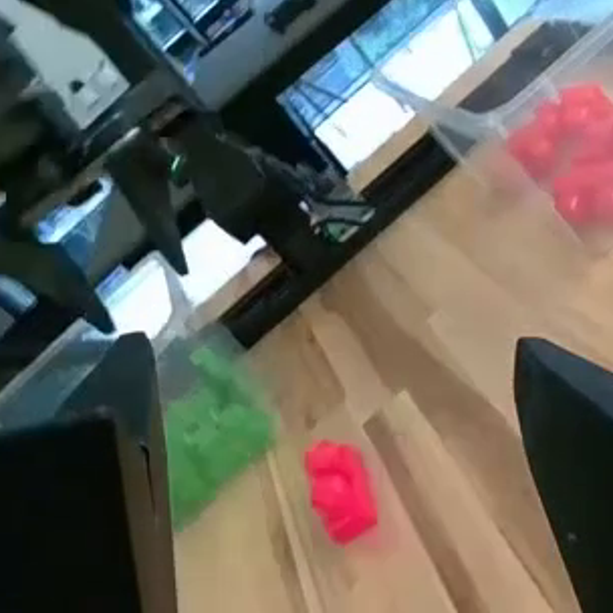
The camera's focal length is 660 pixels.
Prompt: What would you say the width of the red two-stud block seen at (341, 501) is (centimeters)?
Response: 4.1 centimeters

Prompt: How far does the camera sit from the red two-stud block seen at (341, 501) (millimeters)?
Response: 420 millimeters

